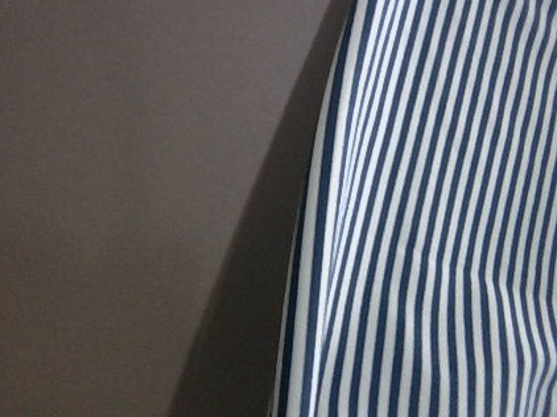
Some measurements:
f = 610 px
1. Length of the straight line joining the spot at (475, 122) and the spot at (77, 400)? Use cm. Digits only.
17.5
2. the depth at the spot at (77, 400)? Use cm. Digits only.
16.2
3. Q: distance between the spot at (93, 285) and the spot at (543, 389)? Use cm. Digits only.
17.8
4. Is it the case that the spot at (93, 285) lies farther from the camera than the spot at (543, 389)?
Nope.
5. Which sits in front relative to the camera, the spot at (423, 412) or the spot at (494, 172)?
spot at (423, 412)
